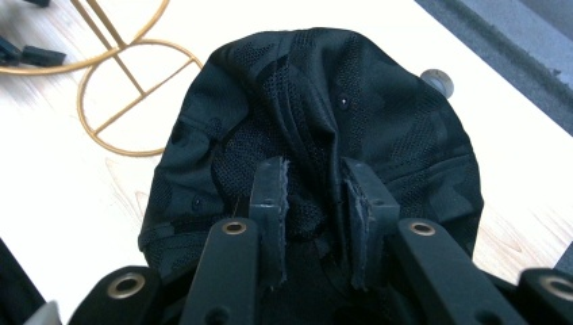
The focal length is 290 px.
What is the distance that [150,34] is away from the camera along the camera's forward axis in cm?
39.2

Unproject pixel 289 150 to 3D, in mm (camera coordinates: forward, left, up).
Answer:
(128, -2, 5)

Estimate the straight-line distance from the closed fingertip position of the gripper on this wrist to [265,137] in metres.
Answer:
0.035

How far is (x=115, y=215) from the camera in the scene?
12.78 inches

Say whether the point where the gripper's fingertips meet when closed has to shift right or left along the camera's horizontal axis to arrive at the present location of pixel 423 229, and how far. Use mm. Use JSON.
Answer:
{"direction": "right", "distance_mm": 25}

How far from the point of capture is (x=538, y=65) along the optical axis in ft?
3.858

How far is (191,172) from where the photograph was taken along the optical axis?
0.141 m

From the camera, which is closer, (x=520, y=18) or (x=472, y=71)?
(x=472, y=71)

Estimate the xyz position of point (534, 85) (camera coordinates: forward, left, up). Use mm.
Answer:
(1149, -979, 300)

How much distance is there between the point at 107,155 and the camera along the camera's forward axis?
1.124 feet

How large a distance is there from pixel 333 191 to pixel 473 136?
0.369 meters

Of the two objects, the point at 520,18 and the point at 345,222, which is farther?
the point at 520,18

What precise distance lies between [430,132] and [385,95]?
0.028 m

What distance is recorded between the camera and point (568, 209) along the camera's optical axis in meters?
0.372

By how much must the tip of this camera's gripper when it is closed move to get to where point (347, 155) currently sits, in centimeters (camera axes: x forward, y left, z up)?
(1.8, -1.9, 1.0)

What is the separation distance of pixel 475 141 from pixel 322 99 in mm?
358

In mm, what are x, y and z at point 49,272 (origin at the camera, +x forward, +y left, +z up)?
(304, 247, -115)

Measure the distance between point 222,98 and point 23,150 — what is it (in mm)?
328

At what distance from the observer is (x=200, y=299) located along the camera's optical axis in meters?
0.051

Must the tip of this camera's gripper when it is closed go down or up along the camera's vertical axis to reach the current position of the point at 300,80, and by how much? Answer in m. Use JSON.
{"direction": "up", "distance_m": 0.041}

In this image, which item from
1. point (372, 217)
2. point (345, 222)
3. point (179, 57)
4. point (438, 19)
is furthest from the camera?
point (438, 19)

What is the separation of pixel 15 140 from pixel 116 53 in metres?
0.155

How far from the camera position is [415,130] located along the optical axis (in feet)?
0.474

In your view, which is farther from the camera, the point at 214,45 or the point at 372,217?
the point at 214,45

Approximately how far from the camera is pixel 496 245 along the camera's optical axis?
1.153 ft

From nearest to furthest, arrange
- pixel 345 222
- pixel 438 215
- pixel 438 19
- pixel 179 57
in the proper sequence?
1. pixel 345 222
2. pixel 438 215
3. pixel 179 57
4. pixel 438 19

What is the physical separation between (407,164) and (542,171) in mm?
375
